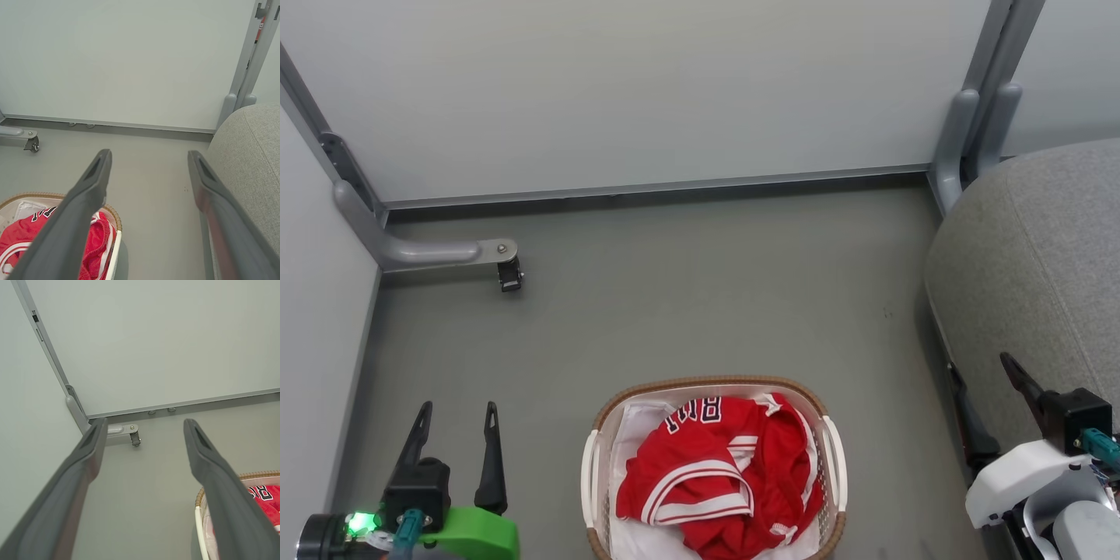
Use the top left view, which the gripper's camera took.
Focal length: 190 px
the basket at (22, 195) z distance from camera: 44.5 cm.
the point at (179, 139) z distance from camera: 82.8 cm.
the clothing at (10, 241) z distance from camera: 36.6 cm.
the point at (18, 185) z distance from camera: 64.9 cm.
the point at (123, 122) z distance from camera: 79.3 cm.
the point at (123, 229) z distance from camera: 53.4 cm.
